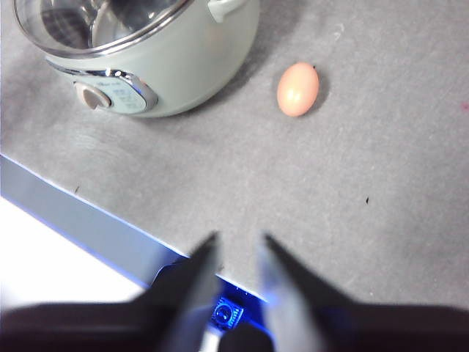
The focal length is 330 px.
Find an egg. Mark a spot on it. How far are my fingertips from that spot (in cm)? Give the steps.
Where the fingertips would meet: pixel (240, 238), depth ≈ 13.4 cm
Egg: pixel (298, 84), depth ≈ 34.4 cm
Ahead = object depth − fingertip depth = 34.4 − 13.4 = 21.0 cm
Right of the fingertips ≈ 6.1 cm
Down from the fingertips ≈ -12.0 cm
Straight-line distance = √(ahead² + right² + down²) = √(21.0² + 6.1² + (-12.0)²) = 24.9 cm
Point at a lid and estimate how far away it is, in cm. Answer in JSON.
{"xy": [69, 28], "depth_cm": 39.2}
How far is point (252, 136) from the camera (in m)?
0.381
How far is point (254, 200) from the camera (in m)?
0.357
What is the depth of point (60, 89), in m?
0.488
